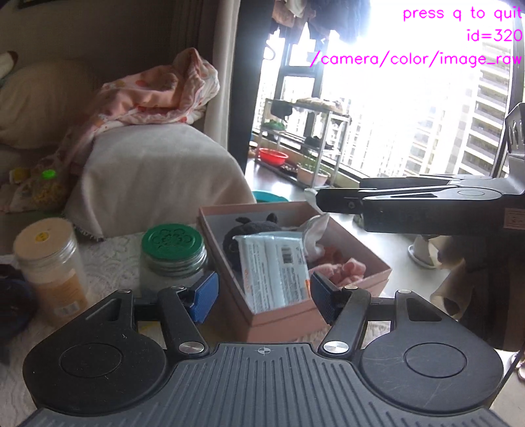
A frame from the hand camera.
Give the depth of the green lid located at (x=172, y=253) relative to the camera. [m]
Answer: Close to 0.223 m.
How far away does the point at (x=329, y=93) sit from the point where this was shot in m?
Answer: Depth: 2.314 m.
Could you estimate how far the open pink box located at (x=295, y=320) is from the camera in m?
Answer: 0.221 m or so.
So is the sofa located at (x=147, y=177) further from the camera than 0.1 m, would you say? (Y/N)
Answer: Y
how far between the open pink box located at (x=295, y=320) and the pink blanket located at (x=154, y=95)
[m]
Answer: Roughly 0.520 m.
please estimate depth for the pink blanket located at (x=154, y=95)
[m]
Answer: About 0.461 m from the camera.
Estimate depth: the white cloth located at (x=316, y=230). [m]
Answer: Maybe 0.336 m.
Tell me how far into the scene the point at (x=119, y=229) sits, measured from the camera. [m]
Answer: Approximately 0.338 m.
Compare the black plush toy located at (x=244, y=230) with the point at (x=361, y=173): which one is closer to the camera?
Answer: That would be the black plush toy located at (x=244, y=230).
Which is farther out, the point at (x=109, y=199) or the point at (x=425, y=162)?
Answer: The point at (x=425, y=162) is deeper.
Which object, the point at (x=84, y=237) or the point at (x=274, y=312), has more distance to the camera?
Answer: The point at (x=84, y=237), I'd say.
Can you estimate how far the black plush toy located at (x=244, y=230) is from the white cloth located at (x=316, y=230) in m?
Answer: Somewhere around 0.101 m.
